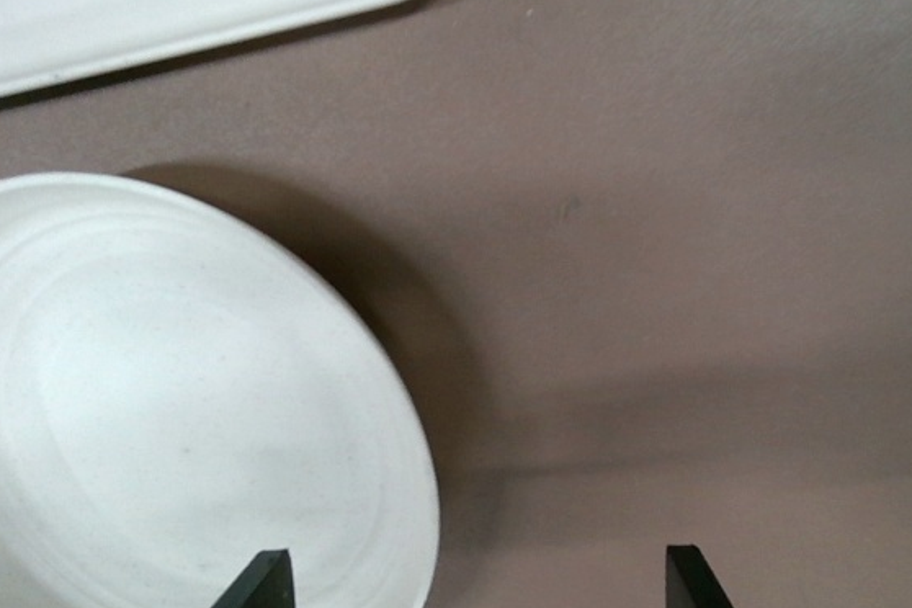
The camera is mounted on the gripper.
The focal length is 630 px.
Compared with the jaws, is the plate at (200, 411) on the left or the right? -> Confirmed: left.
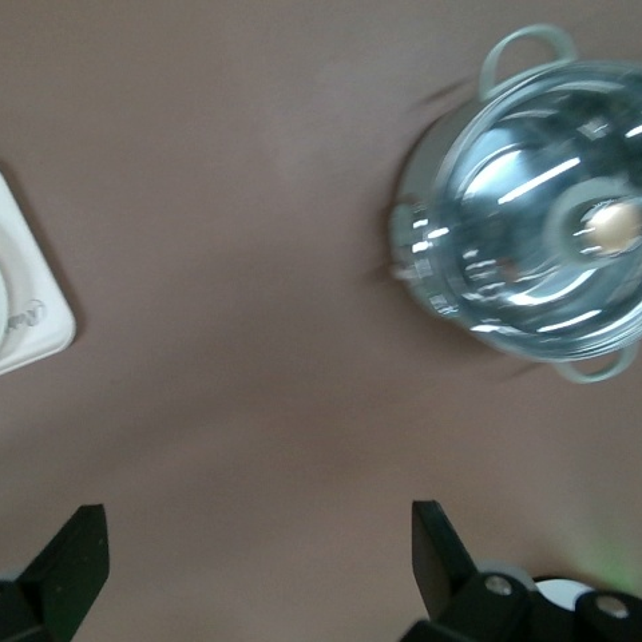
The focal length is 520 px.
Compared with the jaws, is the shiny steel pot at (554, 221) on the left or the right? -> Confirmed: right.
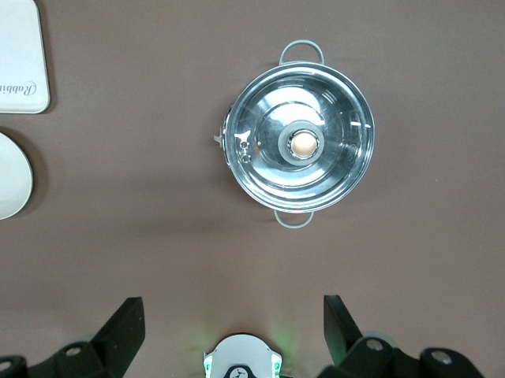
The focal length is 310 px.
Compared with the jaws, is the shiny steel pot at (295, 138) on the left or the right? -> Confirmed: right.
